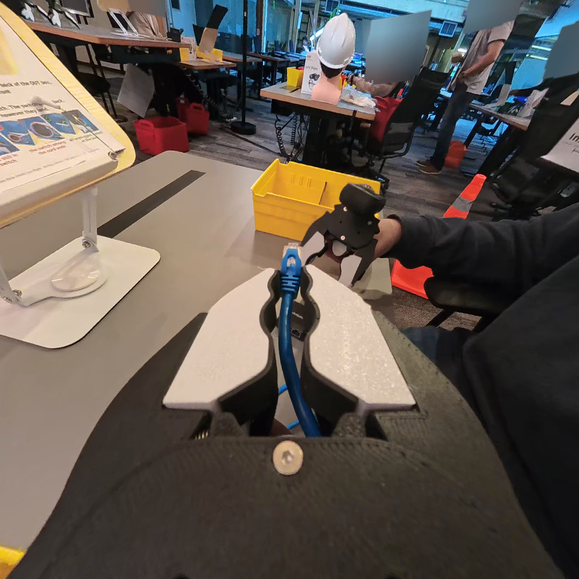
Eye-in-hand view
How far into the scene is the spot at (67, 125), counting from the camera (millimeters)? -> 321 mm or so.
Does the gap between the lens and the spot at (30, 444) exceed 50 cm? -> No.
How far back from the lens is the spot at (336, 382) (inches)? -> 2.7 in from the camera.
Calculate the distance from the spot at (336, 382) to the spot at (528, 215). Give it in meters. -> Roughly 3.117 m.
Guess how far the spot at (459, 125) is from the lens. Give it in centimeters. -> Looks like 495.4 cm.
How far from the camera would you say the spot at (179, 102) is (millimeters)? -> Maybe 2886 mm.
